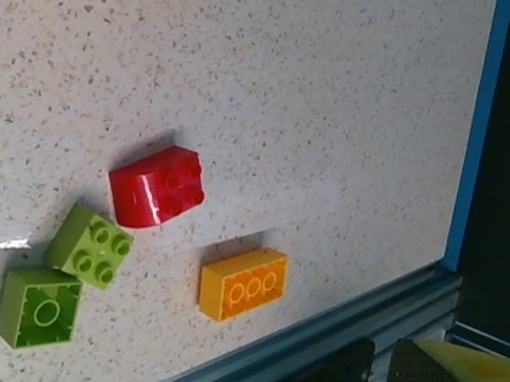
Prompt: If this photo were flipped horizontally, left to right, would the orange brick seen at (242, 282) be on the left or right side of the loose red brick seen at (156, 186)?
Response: Left

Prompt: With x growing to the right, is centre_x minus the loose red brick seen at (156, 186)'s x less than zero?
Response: No

